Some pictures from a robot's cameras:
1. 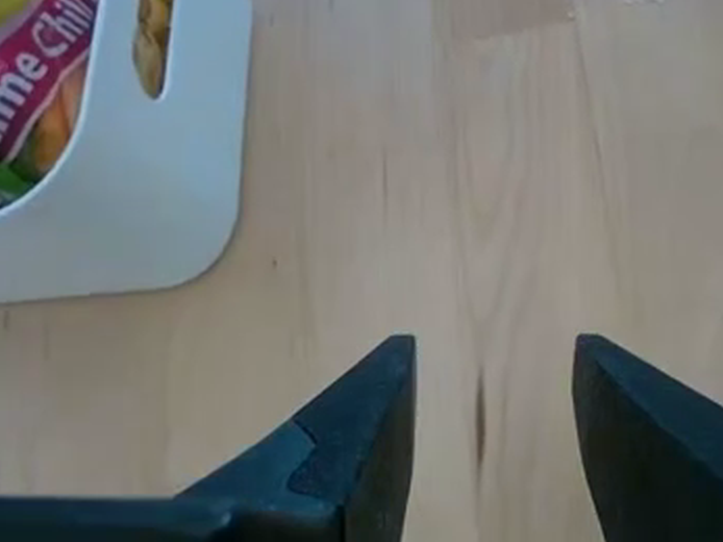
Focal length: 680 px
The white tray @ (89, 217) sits 17 centimetres from the camera.
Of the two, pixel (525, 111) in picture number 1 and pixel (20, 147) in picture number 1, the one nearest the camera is pixel (20, 147) in picture number 1.
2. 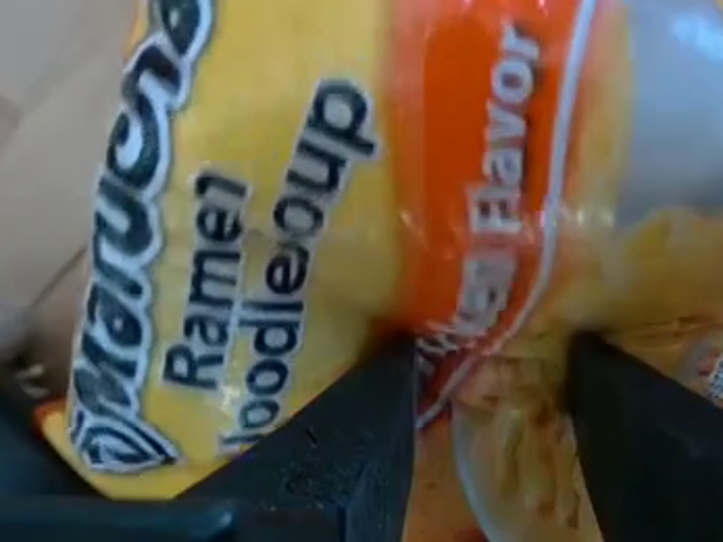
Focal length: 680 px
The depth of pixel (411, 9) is 7 centimetres.
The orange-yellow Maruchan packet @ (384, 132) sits 8 centimetres from the camera.
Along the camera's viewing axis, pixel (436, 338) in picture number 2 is 10 centimetres out.
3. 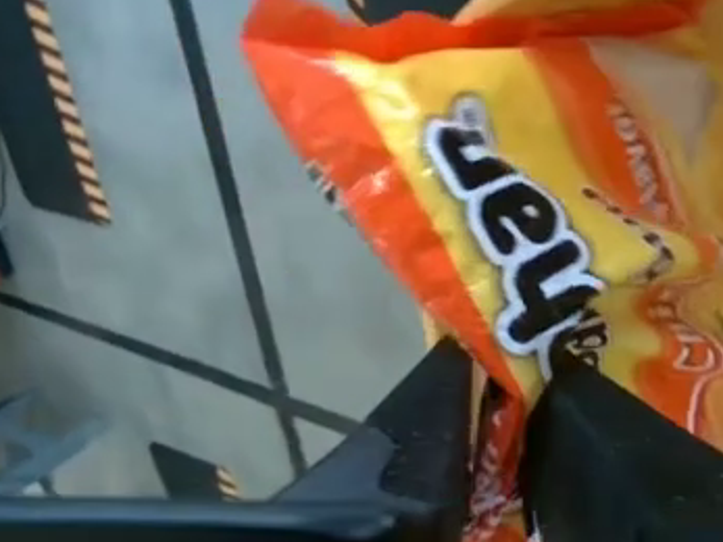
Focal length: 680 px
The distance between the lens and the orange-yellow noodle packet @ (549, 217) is 9 centimetres.
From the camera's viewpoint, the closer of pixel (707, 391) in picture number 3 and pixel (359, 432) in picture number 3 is pixel (359, 432) in picture number 3.
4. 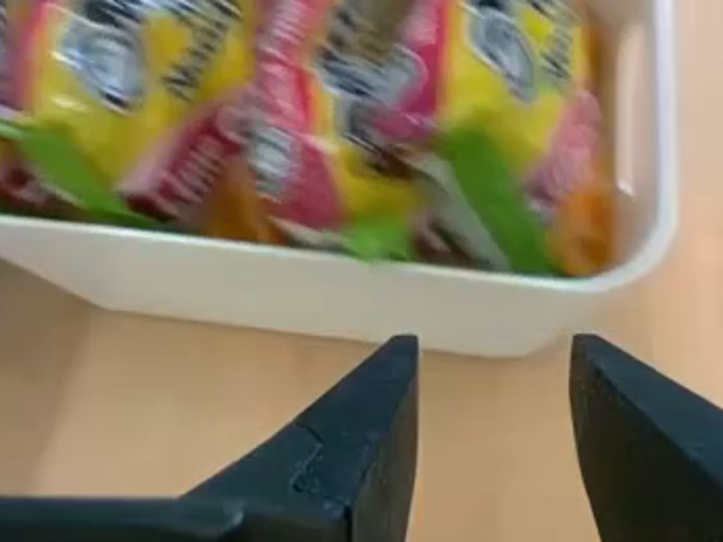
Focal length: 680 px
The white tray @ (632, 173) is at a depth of 18 centimetres.
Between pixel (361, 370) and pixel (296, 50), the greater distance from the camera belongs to pixel (296, 50).
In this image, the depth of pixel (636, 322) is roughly 22 centimetres.
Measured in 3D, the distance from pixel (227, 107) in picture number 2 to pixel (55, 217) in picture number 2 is 7 centimetres.
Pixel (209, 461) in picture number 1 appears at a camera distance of 21 centimetres.
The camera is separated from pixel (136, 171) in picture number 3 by 183 centimetres.
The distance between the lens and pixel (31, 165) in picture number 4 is 16 centimetres.
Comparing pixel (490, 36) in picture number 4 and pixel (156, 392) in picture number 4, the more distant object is pixel (156, 392) in picture number 4.
